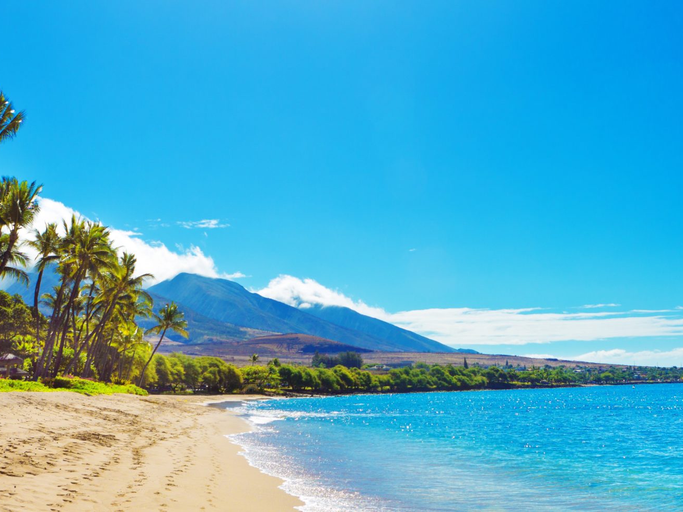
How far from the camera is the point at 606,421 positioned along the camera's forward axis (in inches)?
2171

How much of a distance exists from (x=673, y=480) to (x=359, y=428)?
26.4 m

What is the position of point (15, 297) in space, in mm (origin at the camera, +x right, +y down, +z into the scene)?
(-37458, 4821, 79010)

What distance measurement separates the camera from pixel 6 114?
34766 millimetres

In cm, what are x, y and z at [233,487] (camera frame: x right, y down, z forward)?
(-252, 560, 1561)

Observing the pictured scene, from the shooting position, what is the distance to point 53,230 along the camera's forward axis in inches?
1925

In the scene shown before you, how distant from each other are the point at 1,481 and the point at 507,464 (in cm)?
1754

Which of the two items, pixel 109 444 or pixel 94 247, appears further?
pixel 94 247

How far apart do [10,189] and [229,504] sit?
32.0 m

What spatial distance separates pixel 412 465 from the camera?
22.7 meters

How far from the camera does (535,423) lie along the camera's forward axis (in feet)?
171

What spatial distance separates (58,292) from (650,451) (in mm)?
46080

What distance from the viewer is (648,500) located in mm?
16196

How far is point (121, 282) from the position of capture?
58.6 metres

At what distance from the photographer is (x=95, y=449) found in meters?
18.9

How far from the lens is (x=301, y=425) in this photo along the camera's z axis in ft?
151

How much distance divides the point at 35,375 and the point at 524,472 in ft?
141

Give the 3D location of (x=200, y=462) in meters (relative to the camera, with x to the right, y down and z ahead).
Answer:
(-4.13, 6.23, 19.63)

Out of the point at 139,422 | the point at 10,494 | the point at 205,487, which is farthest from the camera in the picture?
the point at 139,422

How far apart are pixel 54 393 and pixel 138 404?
6.68 meters

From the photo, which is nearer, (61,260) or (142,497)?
(142,497)

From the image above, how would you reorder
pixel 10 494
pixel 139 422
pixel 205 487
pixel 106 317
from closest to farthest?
pixel 10 494 < pixel 205 487 < pixel 139 422 < pixel 106 317
